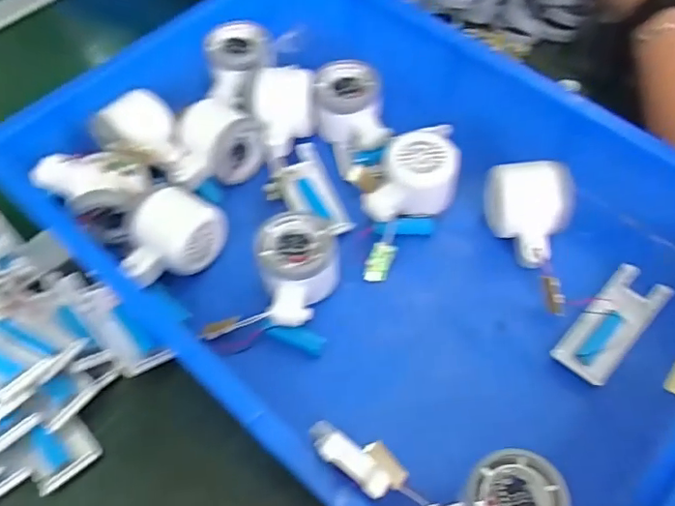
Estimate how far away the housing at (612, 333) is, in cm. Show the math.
Endpoints: (639, 270), (565, 368)
True size ≈ 9.4 cm
Size in the image = √((639 − 565)² + (368 − 270)²) = 123 px
Focal length ≈ 540 px
Distance from the camera = focal length × true size ÷ size in the image = 540 × 9.4 ÷ 123 = 41.3 cm
